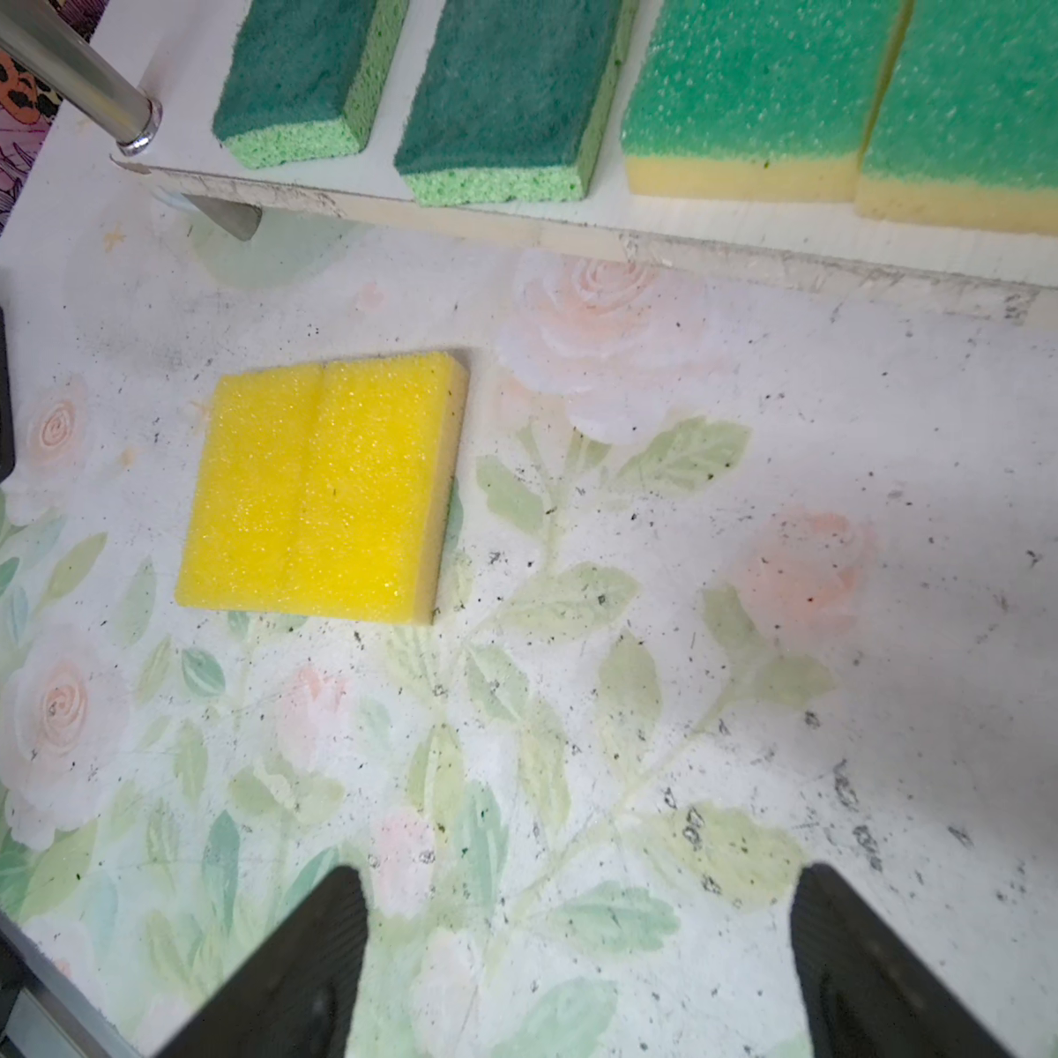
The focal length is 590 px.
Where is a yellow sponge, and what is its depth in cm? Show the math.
Location: (333, 443)
Edges: (302, 612), (340, 362)
Apparent span = √((340 − 302)² + (612 − 362)²) = 253 px
Physical span ≈ 11.3 cm
Distance from the camera = focal length × physical span ÷ apparent span = 590 × 11.3 ÷ 253 = 26.4 cm
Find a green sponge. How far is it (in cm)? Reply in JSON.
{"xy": [309, 56], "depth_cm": 23.2}
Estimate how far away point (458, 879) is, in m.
0.233
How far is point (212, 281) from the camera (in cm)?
36.8
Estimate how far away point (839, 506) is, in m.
0.214
